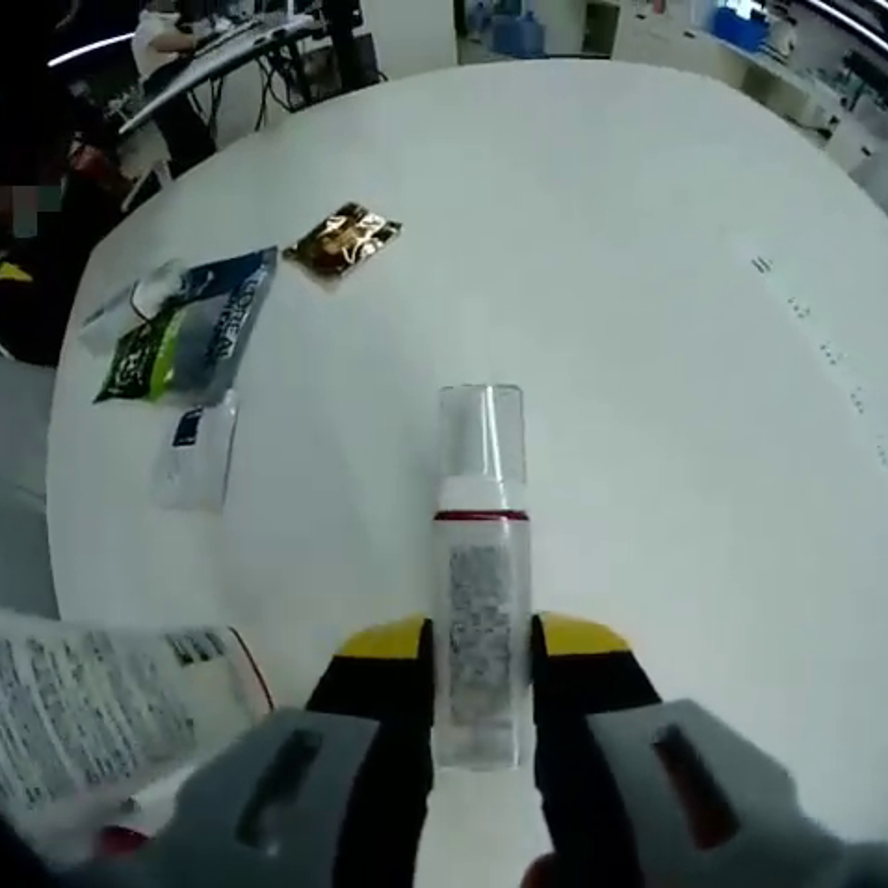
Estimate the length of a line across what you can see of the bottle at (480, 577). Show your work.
True span ≈ 2.7 cm
Edge pixels: (433, 577), (532, 577)
Span in the image = 532 - 433 = 99 px
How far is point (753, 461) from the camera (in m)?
0.170
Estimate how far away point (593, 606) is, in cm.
15.1
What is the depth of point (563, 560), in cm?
15.7
